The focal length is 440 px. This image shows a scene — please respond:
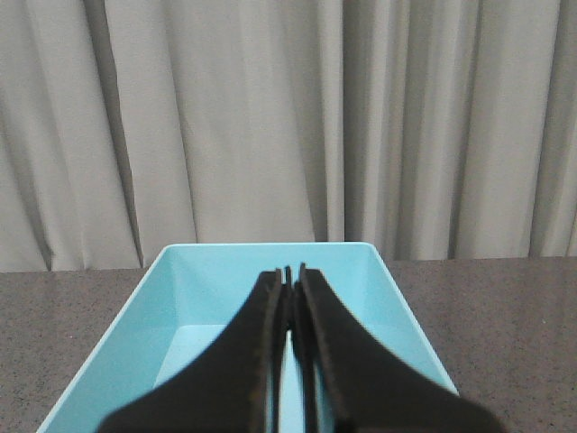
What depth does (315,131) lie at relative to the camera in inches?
26.40

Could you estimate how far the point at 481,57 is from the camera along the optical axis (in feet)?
2.138

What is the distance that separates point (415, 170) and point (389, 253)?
5.91 inches

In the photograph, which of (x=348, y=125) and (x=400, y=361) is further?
(x=348, y=125)

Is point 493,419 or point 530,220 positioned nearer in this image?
point 493,419

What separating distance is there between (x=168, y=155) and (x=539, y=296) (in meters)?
0.551

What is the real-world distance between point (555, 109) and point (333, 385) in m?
0.738

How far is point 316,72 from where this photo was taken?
25.24 inches

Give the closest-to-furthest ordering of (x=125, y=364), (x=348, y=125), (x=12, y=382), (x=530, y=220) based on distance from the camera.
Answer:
(x=125, y=364) < (x=12, y=382) < (x=348, y=125) < (x=530, y=220)

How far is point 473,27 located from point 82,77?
547 millimetres

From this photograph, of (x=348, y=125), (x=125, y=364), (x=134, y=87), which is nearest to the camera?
(x=125, y=364)

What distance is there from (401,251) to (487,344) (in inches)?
10.80

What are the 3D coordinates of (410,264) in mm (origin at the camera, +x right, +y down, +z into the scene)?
(194, 109, 709)

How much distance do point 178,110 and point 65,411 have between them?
45.8 cm

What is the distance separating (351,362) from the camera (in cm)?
7.3

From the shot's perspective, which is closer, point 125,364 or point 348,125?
point 125,364

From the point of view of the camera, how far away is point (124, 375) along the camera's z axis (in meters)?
0.360

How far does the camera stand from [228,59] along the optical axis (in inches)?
24.51

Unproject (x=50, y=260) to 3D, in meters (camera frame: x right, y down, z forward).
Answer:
(-0.377, 0.101, 0.703)

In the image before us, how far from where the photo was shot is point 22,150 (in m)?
0.646

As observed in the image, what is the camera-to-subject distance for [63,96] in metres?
0.601

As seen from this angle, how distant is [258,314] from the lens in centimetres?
9.4

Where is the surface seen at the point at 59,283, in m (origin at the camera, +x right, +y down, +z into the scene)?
(-0.334, 0.127, 0.650)
